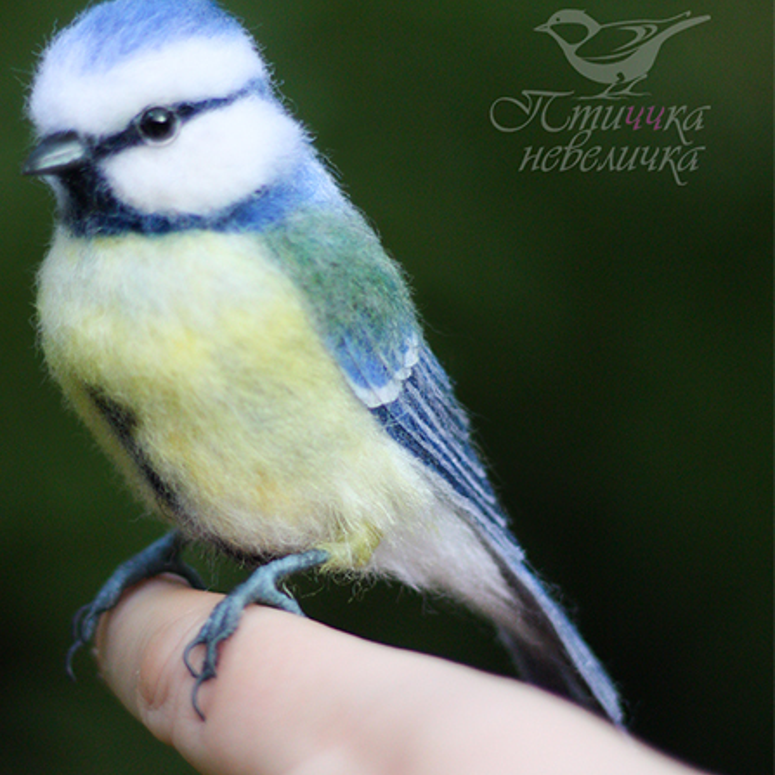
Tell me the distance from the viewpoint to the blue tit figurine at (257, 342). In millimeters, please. Maybe 166 mm.
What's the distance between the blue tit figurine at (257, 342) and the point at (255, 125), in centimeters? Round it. ~3 cm
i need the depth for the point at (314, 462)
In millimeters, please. About 170 mm.
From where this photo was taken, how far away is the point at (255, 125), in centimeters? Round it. 17 cm or so.
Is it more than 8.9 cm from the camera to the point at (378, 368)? yes
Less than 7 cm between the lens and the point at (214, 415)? no
